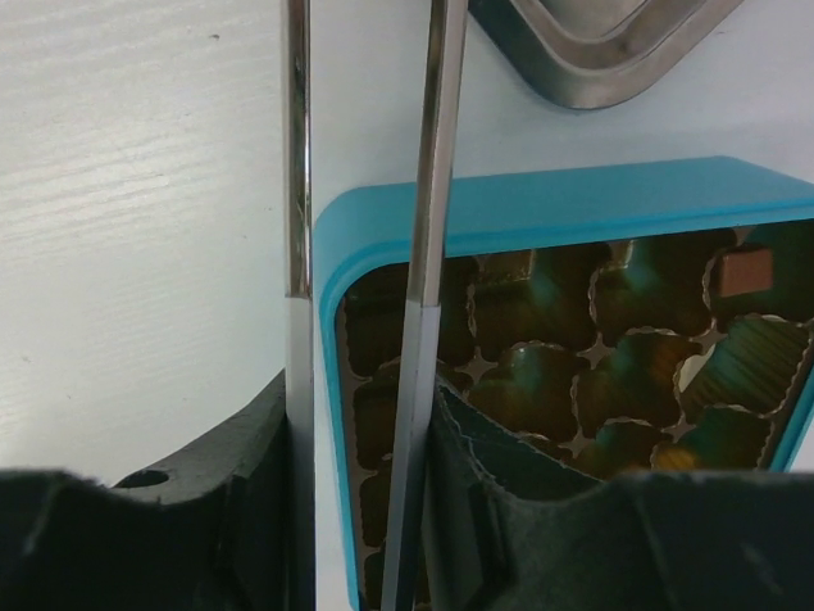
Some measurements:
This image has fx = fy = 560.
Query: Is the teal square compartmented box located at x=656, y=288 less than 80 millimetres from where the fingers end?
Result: Nope.
